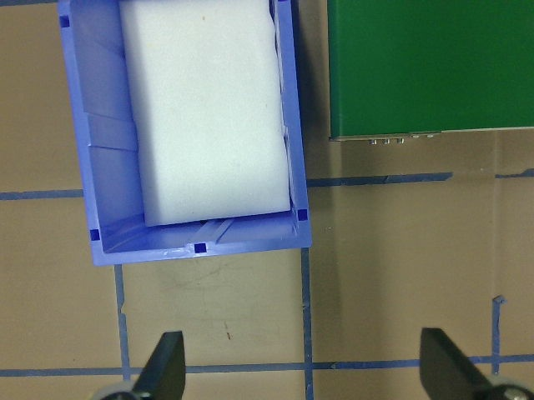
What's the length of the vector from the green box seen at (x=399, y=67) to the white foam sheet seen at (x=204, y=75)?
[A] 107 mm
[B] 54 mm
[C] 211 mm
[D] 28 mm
[C] 211 mm
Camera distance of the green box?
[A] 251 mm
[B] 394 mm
[B] 394 mm
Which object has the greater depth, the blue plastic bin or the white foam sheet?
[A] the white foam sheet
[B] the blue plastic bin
[A] the white foam sheet
